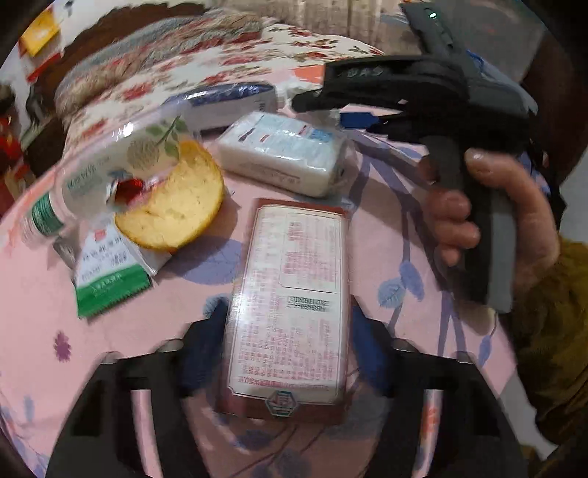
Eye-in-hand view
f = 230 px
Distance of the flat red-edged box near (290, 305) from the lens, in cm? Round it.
11 cm.
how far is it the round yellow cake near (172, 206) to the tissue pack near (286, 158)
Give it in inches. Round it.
4 in.
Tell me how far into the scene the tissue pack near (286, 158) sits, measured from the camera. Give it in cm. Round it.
15 cm.
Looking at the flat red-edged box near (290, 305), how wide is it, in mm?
59 mm.
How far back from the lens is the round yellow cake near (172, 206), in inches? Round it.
6 in.
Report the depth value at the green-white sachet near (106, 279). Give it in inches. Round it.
5 in.
